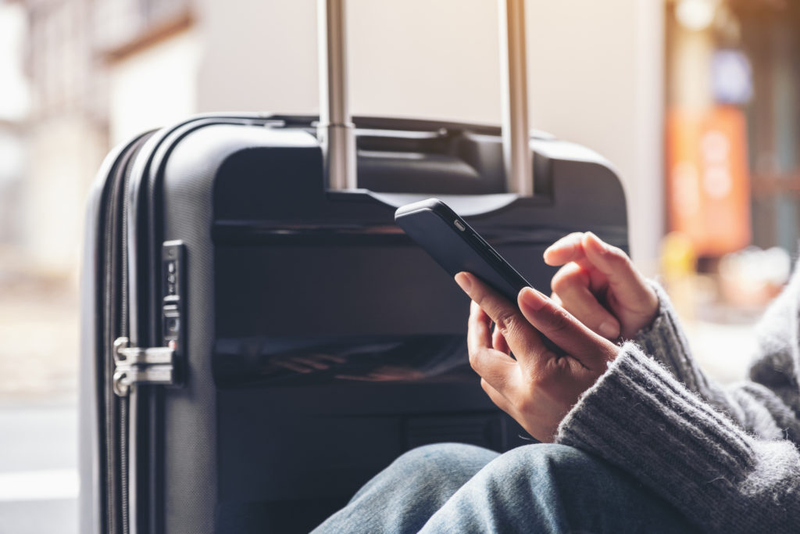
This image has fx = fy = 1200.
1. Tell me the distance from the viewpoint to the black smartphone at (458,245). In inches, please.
32.7
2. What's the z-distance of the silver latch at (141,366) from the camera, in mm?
994
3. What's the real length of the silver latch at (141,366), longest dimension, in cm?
5.0
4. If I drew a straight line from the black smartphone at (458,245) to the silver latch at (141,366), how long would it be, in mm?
318
